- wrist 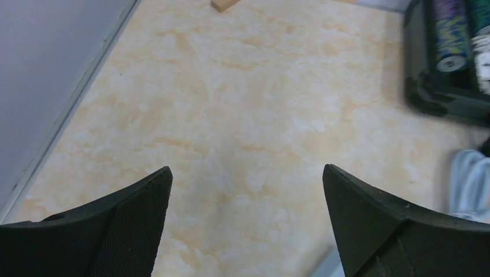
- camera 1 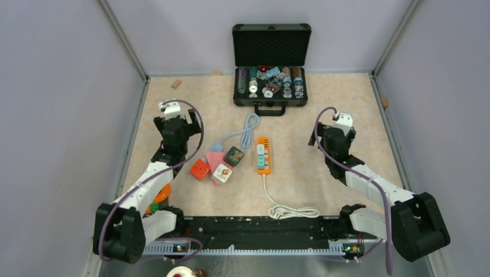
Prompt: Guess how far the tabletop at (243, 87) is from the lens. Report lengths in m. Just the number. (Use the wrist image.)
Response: 0.363

